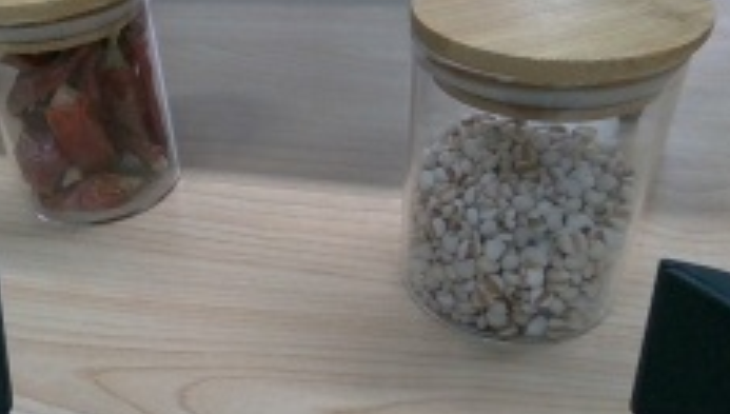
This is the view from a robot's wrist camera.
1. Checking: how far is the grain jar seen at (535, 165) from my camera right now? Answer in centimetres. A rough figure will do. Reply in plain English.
The grain jar seen at (535, 165) sits 18 cm from the camera.
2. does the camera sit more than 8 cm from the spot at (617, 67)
Yes.
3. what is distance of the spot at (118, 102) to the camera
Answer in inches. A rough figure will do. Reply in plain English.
The distance from the camera to the spot at (118, 102) is 9 in.
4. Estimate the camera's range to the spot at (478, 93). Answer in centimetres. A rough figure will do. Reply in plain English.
From the lens, the spot at (478, 93) is about 17 cm away.
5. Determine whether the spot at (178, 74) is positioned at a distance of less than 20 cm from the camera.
No.
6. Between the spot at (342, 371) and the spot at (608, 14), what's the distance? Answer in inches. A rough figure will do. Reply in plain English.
A string stretched from the spot at (342, 371) to the spot at (608, 14) would measure 4 in.
